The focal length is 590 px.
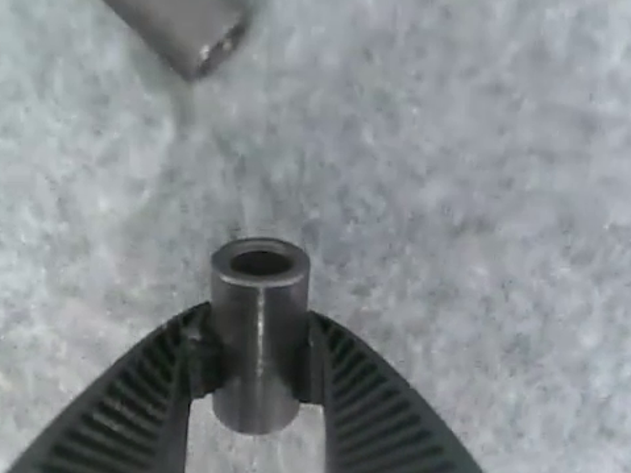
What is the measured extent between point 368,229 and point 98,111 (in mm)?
64

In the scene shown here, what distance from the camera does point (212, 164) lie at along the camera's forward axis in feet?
0.42

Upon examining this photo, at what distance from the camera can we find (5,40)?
0.12 meters

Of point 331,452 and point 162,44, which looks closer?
point 331,452

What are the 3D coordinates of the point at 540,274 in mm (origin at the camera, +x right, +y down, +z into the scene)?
(51, 9, 135)

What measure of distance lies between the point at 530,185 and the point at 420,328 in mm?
40

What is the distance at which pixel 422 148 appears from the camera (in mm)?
130

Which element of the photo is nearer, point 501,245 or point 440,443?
point 440,443

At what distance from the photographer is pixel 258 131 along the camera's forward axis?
0.420 feet

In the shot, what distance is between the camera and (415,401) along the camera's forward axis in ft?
0.32

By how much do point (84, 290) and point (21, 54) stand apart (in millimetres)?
52

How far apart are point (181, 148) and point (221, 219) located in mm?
18

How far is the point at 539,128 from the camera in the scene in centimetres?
13.1

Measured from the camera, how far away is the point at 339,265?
0.434 feet

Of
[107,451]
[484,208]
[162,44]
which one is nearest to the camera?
[107,451]

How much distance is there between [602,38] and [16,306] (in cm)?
14.0

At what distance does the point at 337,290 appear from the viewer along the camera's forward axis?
0.13 m

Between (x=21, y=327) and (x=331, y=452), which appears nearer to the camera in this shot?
(x=331, y=452)

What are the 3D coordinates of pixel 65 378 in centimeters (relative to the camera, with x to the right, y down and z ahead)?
(-5.6, 3.2, 13.2)

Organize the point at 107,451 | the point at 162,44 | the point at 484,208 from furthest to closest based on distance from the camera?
1. the point at 484,208
2. the point at 162,44
3. the point at 107,451

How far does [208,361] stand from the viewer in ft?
0.36

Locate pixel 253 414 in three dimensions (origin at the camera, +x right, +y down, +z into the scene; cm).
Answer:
(-1.2, 3.4, 11.5)

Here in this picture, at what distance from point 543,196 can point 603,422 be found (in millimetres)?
55
